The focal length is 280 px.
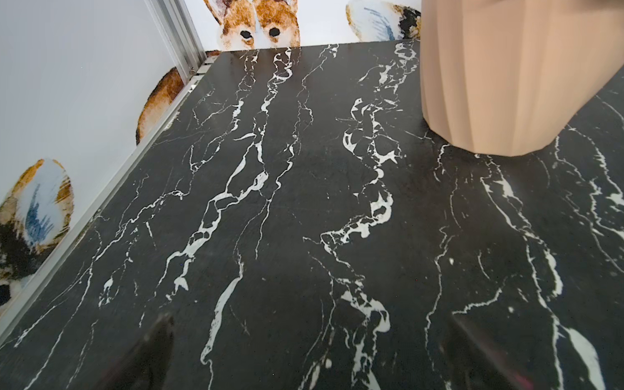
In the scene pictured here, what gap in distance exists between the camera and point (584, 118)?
0.23m

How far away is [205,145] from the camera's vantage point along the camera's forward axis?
28.4 cm

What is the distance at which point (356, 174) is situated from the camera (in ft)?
0.76

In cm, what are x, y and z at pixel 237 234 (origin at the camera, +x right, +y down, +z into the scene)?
(-5.6, 2.7, 21.4)

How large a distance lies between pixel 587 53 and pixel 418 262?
140mm

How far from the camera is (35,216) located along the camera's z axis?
0.27m

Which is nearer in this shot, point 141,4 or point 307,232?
point 307,232

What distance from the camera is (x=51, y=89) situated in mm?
271

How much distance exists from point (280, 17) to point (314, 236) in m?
0.34

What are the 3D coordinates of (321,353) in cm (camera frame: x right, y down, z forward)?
(0.5, 8.1, 15.9)

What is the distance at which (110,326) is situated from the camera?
186mm

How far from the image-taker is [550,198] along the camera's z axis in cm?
19.4

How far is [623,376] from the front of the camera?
0.14 m

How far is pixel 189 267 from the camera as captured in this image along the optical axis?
0.666 feet

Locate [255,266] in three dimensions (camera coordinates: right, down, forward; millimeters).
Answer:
(-39, 45, 196)

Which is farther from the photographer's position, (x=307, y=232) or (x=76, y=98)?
(x=76, y=98)

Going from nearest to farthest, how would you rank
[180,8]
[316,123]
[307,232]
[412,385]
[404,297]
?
1. [412,385]
2. [404,297]
3. [307,232]
4. [316,123]
5. [180,8]

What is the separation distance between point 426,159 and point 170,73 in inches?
15.77

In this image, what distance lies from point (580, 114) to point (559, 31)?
0.15 metres

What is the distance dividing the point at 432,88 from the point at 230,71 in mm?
274

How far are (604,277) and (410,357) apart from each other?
4.69 inches

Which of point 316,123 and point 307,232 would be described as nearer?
point 307,232

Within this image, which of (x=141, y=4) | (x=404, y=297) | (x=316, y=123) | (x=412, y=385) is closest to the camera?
(x=412, y=385)
